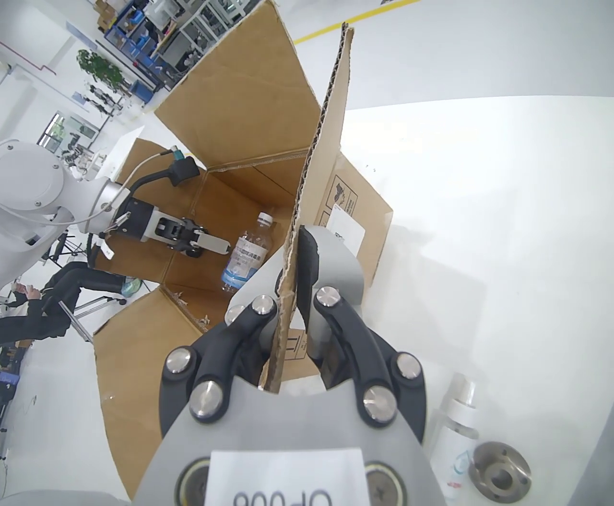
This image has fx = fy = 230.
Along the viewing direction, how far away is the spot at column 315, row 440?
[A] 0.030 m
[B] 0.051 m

B

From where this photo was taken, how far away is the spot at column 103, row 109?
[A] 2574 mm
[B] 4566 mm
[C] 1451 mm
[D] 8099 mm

B

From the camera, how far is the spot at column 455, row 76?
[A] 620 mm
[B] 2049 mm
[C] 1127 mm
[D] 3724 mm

C

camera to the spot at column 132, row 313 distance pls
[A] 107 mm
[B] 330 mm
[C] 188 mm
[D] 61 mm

B

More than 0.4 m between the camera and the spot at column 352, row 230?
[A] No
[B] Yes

A

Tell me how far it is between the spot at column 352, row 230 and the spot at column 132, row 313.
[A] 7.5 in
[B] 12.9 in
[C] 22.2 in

B

